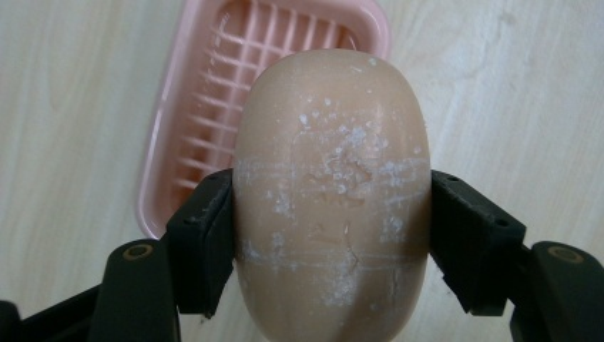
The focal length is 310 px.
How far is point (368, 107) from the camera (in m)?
0.076
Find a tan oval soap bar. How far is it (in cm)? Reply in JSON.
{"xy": [332, 170], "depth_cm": 7.5}
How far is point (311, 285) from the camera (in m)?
0.076
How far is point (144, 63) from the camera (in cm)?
15.4
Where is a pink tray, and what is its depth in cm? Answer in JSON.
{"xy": [235, 34], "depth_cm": 13.9}
